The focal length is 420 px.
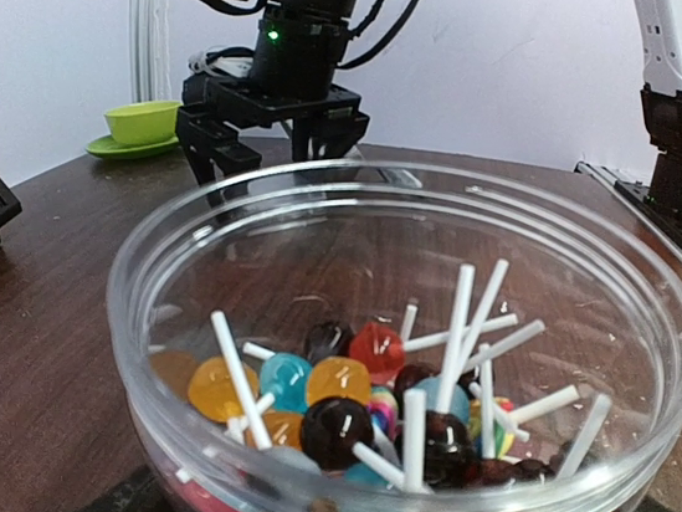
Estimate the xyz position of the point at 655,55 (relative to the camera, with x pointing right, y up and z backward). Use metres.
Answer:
(0.290, 0.190, -0.282)

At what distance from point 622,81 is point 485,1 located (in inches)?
9.43

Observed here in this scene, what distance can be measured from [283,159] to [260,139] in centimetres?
11.4

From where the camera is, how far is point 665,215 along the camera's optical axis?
0.34 metres

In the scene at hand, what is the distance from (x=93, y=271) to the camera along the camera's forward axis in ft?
0.77

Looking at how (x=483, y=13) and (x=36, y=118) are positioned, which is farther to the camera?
(x=483, y=13)

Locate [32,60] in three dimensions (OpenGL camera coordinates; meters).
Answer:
(-0.405, 0.250, -0.405)

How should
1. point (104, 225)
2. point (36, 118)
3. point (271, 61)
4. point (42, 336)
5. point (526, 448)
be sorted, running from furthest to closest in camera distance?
point (36, 118) → point (104, 225) → point (271, 61) → point (42, 336) → point (526, 448)

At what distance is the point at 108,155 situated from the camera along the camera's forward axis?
45.8 centimetres

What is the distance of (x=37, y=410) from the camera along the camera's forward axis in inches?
5.34

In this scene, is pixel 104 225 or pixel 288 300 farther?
pixel 104 225

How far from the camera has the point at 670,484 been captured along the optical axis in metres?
0.11

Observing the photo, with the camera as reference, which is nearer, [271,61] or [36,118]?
[271,61]

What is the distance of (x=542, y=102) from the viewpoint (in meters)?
0.54

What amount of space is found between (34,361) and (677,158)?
21.18 inches

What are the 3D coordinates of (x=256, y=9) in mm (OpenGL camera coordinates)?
(-59, 164, -244)

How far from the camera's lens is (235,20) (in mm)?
586

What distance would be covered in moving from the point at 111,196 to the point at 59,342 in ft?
0.73

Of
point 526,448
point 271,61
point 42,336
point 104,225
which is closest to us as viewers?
point 526,448

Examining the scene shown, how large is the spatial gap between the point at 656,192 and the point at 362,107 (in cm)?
42.4

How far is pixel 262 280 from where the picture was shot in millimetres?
237

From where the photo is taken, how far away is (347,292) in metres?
0.23

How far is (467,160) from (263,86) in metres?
0.34
